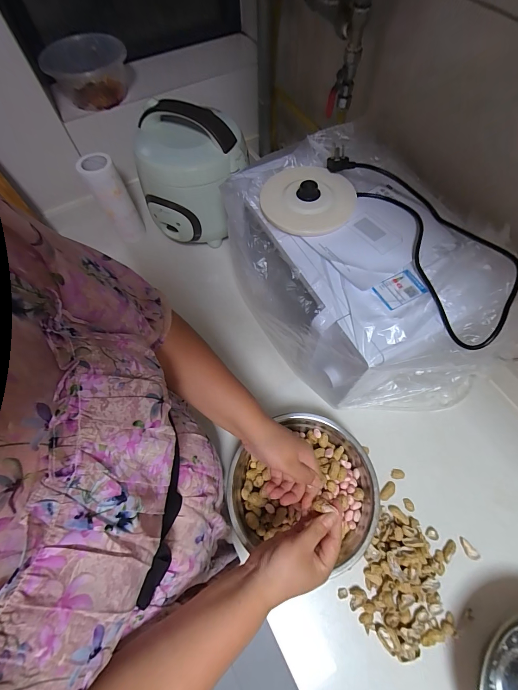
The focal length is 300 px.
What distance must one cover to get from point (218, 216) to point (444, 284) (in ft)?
1.46

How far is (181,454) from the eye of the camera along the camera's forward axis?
385 millimetres

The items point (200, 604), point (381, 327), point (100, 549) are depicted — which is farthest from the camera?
point (381, 327)

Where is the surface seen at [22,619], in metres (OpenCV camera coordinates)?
(-0.134, 0.156, 0.171)

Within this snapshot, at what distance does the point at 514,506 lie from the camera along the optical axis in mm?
519

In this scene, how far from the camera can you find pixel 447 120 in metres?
0.58

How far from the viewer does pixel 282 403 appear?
62.1 cm

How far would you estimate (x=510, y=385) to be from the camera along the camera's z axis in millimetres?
568

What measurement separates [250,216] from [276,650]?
54.65 inches

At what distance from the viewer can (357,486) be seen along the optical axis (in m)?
0.49

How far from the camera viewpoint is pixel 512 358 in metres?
0.53

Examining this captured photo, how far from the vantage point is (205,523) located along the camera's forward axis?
38.6 cm

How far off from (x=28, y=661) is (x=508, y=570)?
63.2cm

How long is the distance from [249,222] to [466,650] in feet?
2.31

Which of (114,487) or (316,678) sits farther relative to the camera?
(316,678)

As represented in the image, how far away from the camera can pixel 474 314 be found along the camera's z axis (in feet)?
1.30

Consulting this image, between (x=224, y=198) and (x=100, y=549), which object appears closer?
(x=100, y=549)

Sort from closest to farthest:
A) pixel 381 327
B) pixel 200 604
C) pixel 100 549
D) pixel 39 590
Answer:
pixel 39 590
pixel 100 549
pixel 200 604
pixel 381 327

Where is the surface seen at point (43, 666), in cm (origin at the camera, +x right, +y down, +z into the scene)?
(-12.5, 18.7, 17.5)

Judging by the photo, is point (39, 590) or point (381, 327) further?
point (381, 327)

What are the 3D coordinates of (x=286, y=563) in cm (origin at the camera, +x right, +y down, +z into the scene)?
(3.0, 23.4, 32.5)

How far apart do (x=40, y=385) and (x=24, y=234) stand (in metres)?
0.10

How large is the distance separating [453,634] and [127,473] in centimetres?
54.4
